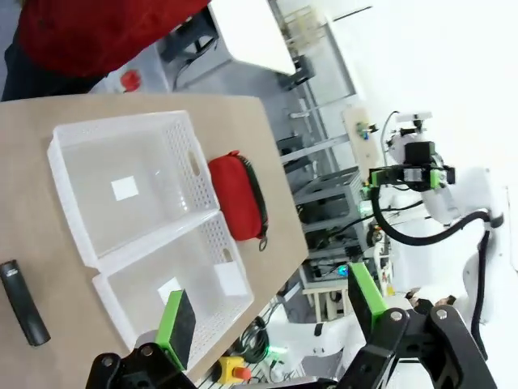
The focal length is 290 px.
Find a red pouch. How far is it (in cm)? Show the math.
Location: (235, 180)
Opposite edges: (226, 155), (253, 237)
Apparent size = sqrt((253 - 226)^2 + (237 - 155)^2) = 86 px
Physical size ≈ 20.4 cm
Distance = focal length * physical size / apparent size = 290 * 20.4 / 86 = 68.8 cm
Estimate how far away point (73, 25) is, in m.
0.367
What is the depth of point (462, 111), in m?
2.970
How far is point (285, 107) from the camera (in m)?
3.440
